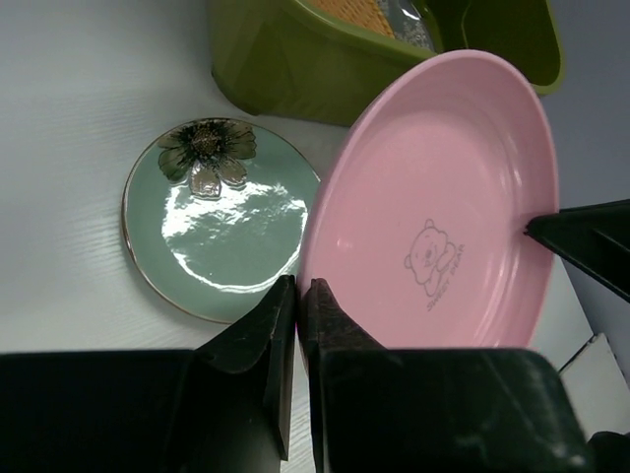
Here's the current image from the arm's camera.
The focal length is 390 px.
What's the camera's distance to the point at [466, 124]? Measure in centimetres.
19.5cm
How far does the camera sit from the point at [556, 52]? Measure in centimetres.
42.4cm
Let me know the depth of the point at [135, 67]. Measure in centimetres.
35.7cm
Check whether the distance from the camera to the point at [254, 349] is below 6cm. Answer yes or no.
no
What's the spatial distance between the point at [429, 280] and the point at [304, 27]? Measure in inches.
7.9in
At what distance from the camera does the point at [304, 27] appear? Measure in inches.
10.8in
